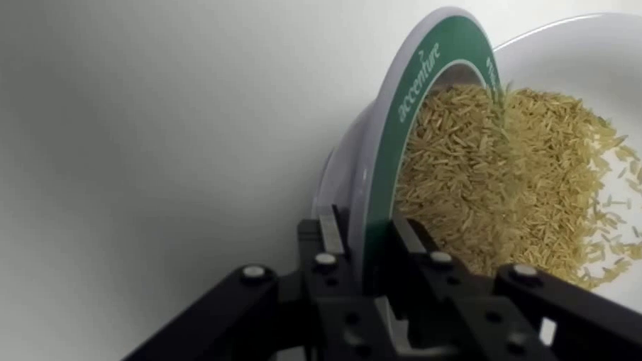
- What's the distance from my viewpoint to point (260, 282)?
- Close to 11.7 cm.
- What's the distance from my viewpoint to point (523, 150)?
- Close to 31.9 cm.
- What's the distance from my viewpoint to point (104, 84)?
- Close to 36.7 cm.
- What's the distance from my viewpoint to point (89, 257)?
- Close to 38.6 cm.
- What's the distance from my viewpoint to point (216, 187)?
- Close to 36.6 cm.
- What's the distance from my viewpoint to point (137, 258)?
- Close to 38.1 cm.
